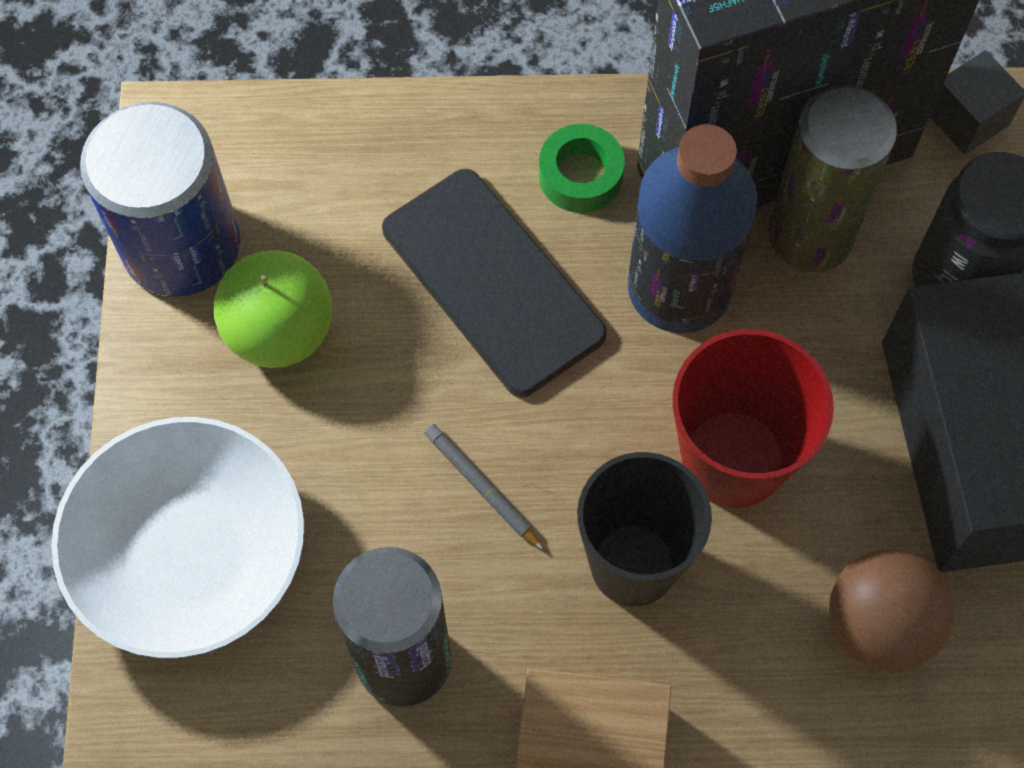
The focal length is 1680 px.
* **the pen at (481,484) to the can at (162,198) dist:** 24.1 cm
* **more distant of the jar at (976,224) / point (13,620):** point (13,620)
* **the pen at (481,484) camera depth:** 96.7 cm
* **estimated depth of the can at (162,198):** 92.5 cm
